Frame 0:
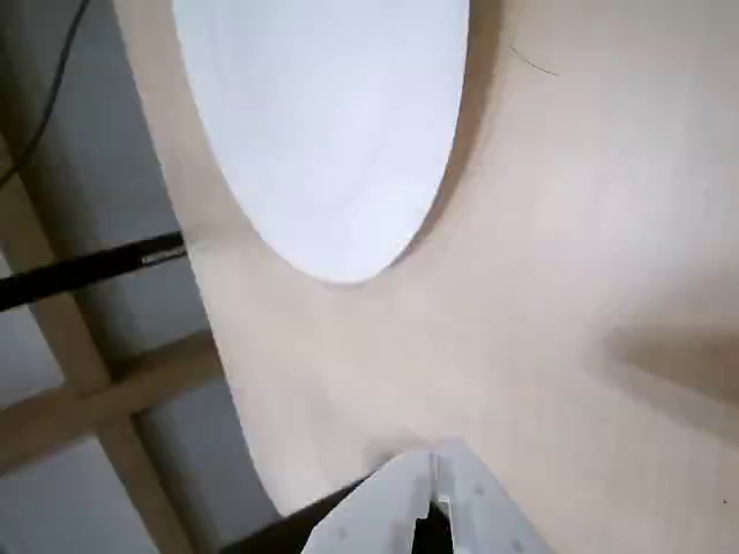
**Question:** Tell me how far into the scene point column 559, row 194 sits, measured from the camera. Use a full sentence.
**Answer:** As far as I can tell, point column 559, row 194 is 11.0 centimeters from the camera.

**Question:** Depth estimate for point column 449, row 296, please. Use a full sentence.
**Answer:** The range from the camera to point column 449, row 296 is 15.1 centimeters.

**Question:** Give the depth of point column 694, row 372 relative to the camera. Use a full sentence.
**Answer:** The distance between the lens and point column 694, row 372 is 10.1 centimeters.

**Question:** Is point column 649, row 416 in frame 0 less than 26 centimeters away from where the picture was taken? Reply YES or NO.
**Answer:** YES.

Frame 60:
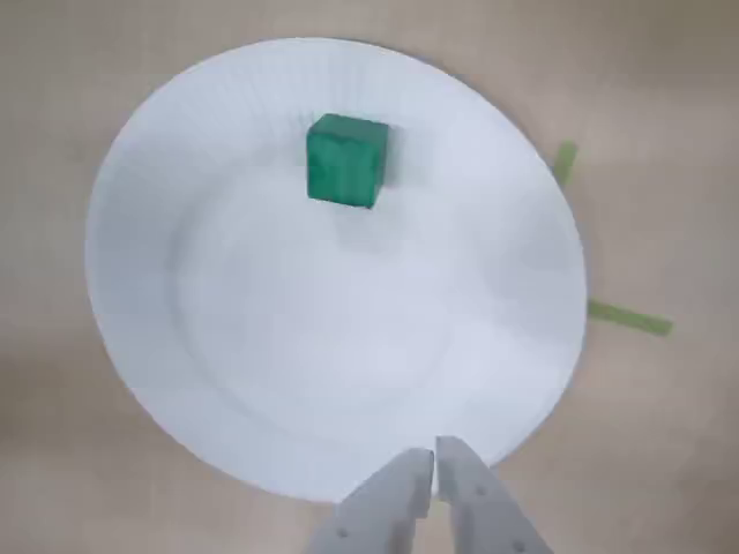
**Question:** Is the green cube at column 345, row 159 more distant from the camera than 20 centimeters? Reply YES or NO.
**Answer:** NO.

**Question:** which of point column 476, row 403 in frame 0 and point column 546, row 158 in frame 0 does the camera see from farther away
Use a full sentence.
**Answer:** Seen from the camera, of point column 476, row 403 in frame 0 and point column 546, row 158 in frame 0 the further one is point column 476, row 403 in frame 0.

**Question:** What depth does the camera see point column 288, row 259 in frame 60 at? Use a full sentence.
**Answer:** The distance between the lens and point column 288, row 259 in frame 60 is 15.3 centimeters.

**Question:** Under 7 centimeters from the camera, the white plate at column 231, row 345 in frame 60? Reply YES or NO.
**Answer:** NO.

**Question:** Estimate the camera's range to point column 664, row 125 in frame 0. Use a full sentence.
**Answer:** The z-distance from the camera to point column 664, row 125 in frame 0 is 8.9 centimeters.

